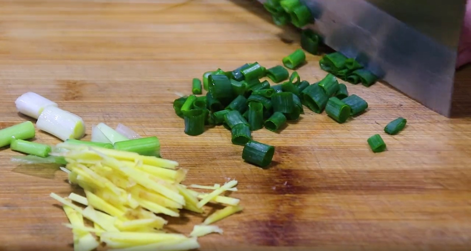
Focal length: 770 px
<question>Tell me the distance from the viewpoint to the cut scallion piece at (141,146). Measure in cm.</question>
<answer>34.0cm</answer>
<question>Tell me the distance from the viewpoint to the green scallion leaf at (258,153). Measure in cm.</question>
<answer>34.4cm</answer>
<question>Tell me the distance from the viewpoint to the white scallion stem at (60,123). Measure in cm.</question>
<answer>36.3cm</answer>
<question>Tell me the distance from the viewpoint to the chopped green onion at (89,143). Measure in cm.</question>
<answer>34.0cm</answer>
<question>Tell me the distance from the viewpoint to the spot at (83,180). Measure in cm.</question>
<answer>32.2cm</answer>
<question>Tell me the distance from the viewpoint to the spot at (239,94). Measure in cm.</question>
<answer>38.6cm</answer>
